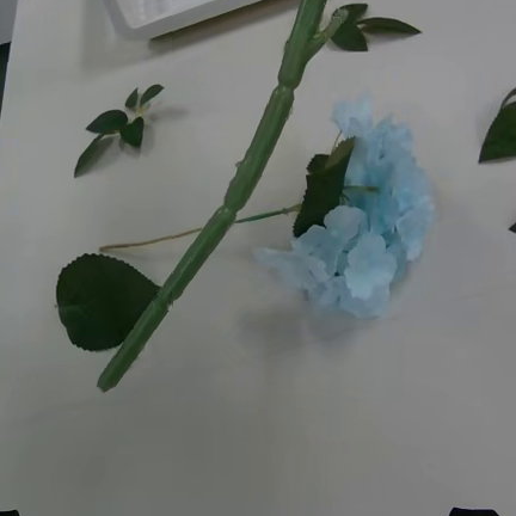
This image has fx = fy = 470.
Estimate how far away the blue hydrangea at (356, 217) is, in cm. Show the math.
True size ≈ 15.4 cm
Edges: (310, 302), (407, 127)
Size in the image = √((407 - 310)² + (302 - 127)²) = 200 px
Distance = focal length × true size / size in the image = 470 × 15.4 / 200 = 36.2 cm
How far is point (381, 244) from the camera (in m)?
0.34
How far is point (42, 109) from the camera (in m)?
0.66
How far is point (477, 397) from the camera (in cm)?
32.8
